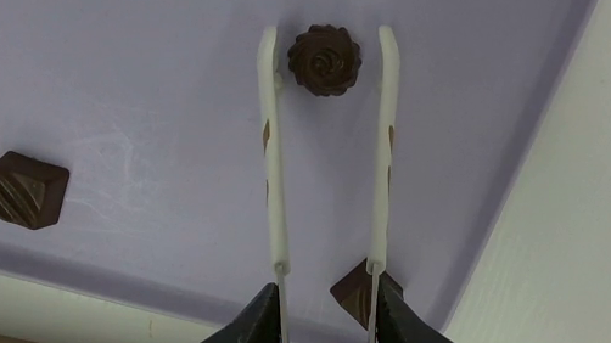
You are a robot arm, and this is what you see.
<question>Gripper aimed at the lavender tray at (129,29), within 0.041 m? Reply YES or NO.</question>
<answer>NO</answer>
<question>how far from the round dark chocolate at (324,58) are the gripper tips right now
(in m)</question>
<answer>The gap between the jaw tips and the round dark chocolate at (324,58) is about 0.097 m.</answer>
<question>What's the remaining forward stroke to the lavender tray at (129,29)? (in m)</question>
<answer>Projected onto the approach axis, the distance from the fingertips to the lavender tray at (129,29) comes to 0.105 m.</answer>
